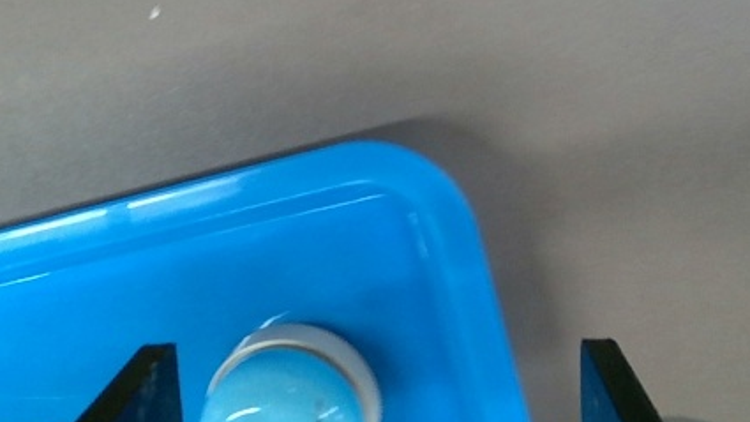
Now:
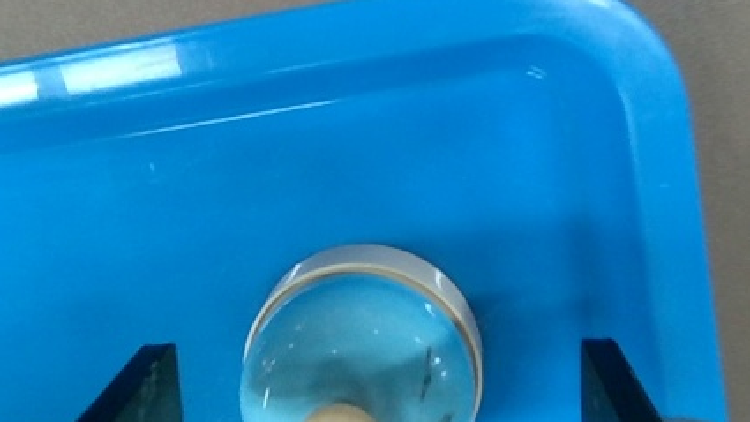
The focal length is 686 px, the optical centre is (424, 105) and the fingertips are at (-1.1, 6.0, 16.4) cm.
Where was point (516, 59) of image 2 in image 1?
[370, 195]
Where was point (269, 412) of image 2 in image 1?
out of view
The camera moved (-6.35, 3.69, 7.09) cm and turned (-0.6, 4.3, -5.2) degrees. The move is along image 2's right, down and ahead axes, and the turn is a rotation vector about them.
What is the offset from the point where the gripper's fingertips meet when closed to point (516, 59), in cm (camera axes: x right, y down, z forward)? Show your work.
In image 1: (370, 195)
Lens distortion: small
With the camera's turn undone = (370, 195) rotated by (0.6, -4.3, 5.2) degrees = (310, 181)
Disparity in x = 310 - 516 = -206 px
Pixels from centre = 310 - 424 = -114 px
Depth = (focal length · move right - pixels from centre · move ahead) / disparity = (686 · (-6.35) - (-114) · 7.09) / (-206) = (-4356.1 - (-808.26)) / (-206) = -3547.84 / (-206) = 17.2 cm
Right of the camera = (x - centre x) · depth / focal length = (516 - 424) · 17.2 / 686 = 2.3 cm
Down from the camera = (y - centre y) · depth / focal length = (59 - 105) · 17.2 / 686 = -1.2 cm
From the fingertips = (right, down, depth) - fingertips = (2.3, -1.2, 17.2) - (-1.1, 6.0, 16.4) = (3.4, -7.2, 0.8) cm
Between the fingers? no
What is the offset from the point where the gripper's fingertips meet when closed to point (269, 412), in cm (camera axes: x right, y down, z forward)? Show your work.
In image 1: out of view, so can't triangulate
Depth by eye ≈ 16.1 cm
Right of the camera = (x - centre x) · depth / focal length = (269 - 424) · 16.1 / 686 = -3.6 cm
Down from the camera = (y - centre y) · depth / focal length = (412 - 105) · 16.1 / 686 = 7.2 cm
From the fingertips = (right, down, depth) - fingertips = (-3.6, 7.2, 16.1) - (-1.1, 6.0, 16.4) = (-2.5, 1.2, -0.3) cm
Between the fingers? maybe
